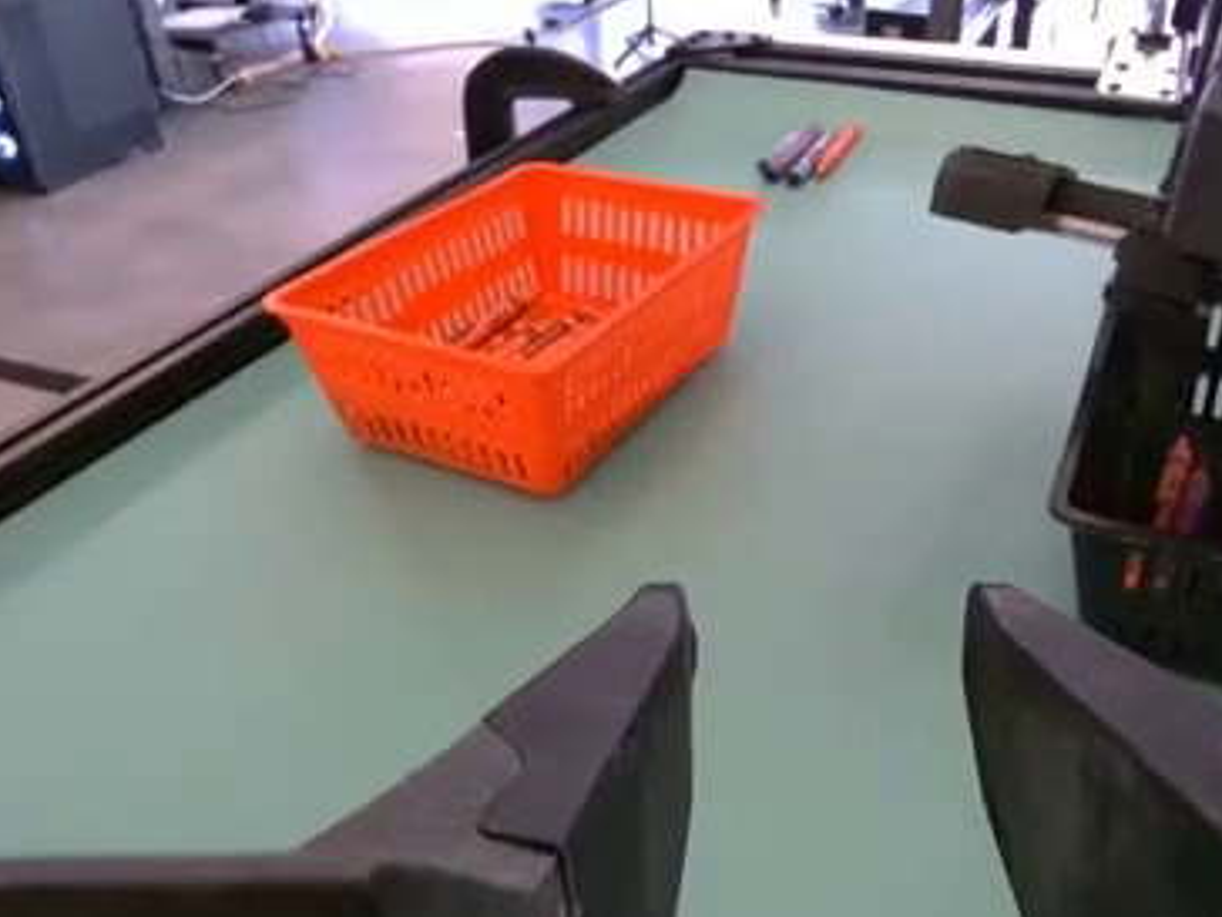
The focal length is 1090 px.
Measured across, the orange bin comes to 7.0 inches.
